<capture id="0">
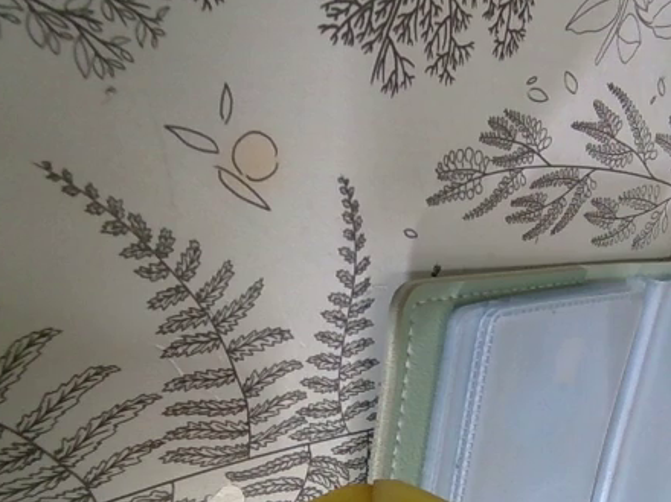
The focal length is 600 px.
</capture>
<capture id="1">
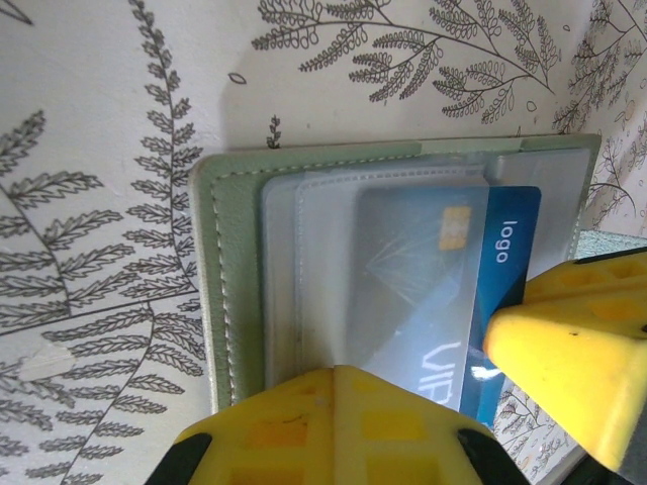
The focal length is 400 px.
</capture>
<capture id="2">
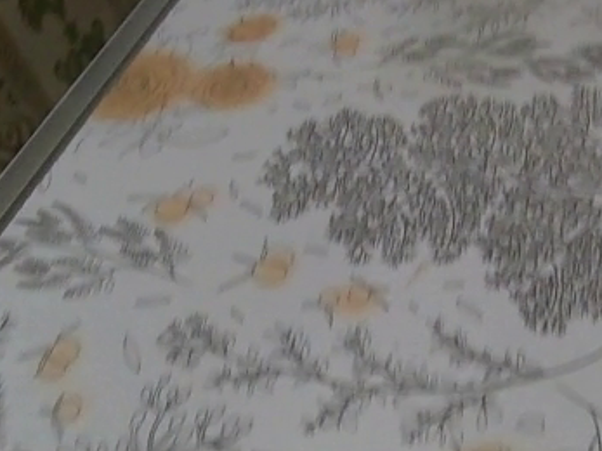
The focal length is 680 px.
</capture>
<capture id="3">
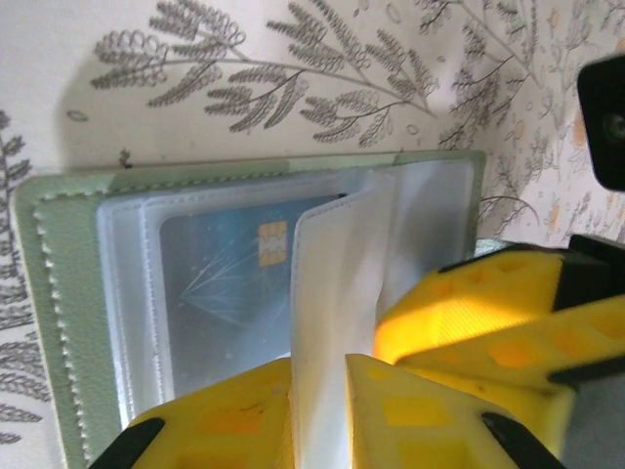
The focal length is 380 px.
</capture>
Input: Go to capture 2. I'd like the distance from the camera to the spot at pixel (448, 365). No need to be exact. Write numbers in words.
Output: eighteen centimetres
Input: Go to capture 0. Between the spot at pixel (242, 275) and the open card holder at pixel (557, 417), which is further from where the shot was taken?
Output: the open card holder at pixel (557, 417)
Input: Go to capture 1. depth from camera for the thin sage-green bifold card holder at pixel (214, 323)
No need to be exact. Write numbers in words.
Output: eight centimetres
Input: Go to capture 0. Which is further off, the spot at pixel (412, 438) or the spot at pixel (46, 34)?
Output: the spot at pixel (412, 438)
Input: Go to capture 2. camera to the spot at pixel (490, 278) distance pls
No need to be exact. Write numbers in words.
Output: twenty centimetres
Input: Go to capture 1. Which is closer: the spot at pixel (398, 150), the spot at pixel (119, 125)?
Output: the spot at pixel (119, 125)
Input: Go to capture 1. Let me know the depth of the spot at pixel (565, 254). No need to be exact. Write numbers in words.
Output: sixteen centimetres
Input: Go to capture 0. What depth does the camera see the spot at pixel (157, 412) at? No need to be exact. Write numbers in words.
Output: nine centimetres
